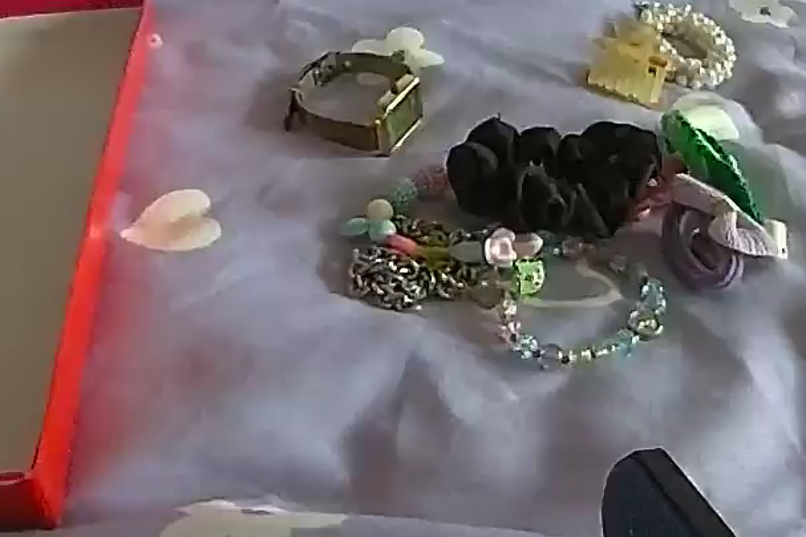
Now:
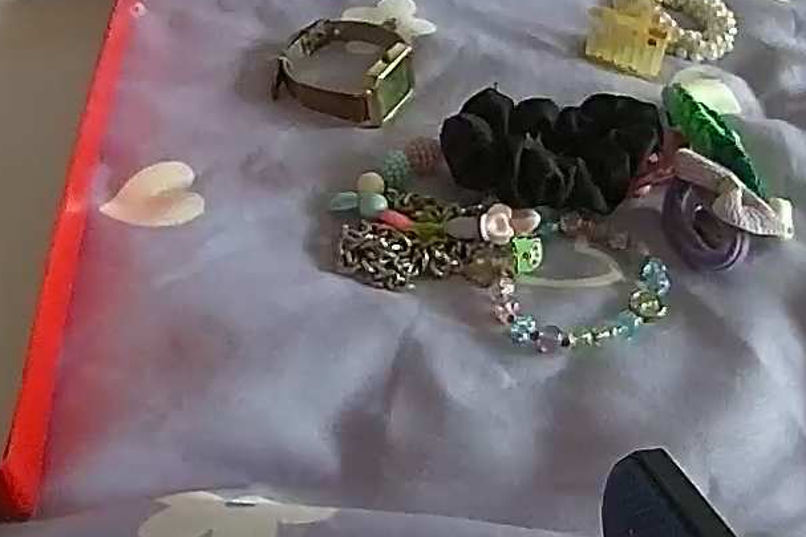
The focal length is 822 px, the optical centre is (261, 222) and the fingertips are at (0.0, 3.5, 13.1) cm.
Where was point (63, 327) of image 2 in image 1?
[86, 347]
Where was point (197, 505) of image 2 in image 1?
[215, 513]
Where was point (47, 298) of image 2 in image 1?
[71, 319]
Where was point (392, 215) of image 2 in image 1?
[400, 240]
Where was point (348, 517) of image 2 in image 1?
[359, 523]
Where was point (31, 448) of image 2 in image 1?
[56, 460]
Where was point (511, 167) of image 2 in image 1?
[514, 193]
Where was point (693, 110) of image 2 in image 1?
[691, 137]
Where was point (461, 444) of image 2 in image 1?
[466, 458]
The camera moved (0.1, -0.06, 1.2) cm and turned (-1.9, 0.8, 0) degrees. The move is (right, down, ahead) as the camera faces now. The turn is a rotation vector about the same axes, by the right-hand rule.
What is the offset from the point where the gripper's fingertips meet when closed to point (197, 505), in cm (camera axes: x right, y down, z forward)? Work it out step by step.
Same point in image 1: (215, 513)
Lens distortion: small
Without the rotation = (215, 513) rotated by (1.9, -0.8, 0) degrees = (204, 483)
Disparity in y = 483 − 505 = -22 px
Pixels from centre = 483 − 222 = 261 px
Depth = (focal length × move down − pixels from centre × move ahead) ÷ disparity = (822 × (-0.06) − 261 × 1.2) ÷ (-22) = (-49.32 − 313.2) ÷ (-22) = -362.52 ÷ (-22) = 16.5 cm
Right of the camera ≈ -1.4 cm
Down from the camera ≈ 5.9 cm
From the fingertips = (right, down, depth) − fingertips = (-1.4, 5.9, 16.5) − (0.0, 3.5, 13.1) = (-1.4, 2.4, 3.4) cm
Between the fingers? no
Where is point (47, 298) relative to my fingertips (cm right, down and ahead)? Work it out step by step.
Same point in image 1: (71, 319)
Lens distortion: too large to triangulate
Depth by eye ≈ 22.4 cm
Right of the camera ≈ -6.0 cm
Down from the camera ≈ 2.1 cm
From the fingertips = (right, down, depth) − fingertips = (-6.0, 2.1, 22.4) − (0.0, 3.5, 13.1) = (-6.0, -1.4, 9.3) cm
Between the fingers? no
